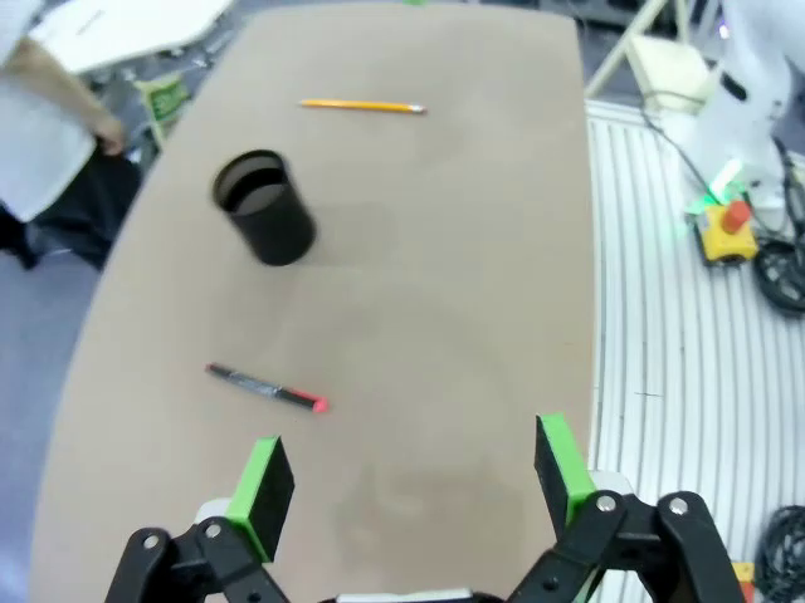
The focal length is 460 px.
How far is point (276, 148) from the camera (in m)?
0.566
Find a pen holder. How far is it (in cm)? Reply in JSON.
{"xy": [264, 209], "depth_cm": 40.6}
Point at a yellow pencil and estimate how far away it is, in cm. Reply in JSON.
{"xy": [362, 106], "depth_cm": 57.5}
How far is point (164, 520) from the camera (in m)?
0.391
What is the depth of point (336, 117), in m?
0.578
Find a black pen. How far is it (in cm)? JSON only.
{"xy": [264, 386], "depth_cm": 43.1}
